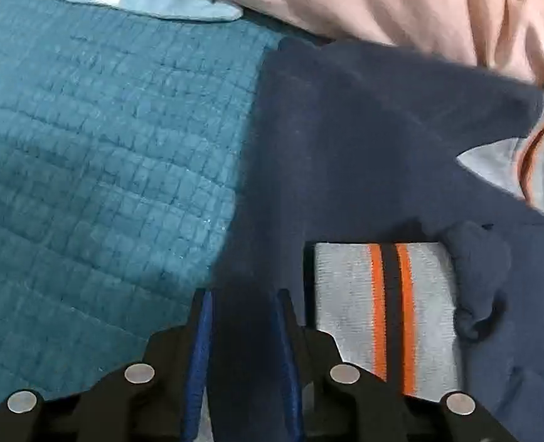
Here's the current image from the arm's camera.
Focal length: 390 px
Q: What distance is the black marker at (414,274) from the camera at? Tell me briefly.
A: I don't see any black marker in this image.
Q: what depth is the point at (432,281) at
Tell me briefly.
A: About 13.3 cm.
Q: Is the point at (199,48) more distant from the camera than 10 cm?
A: yes
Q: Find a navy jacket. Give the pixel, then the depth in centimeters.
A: (373,151), 17.7 cm
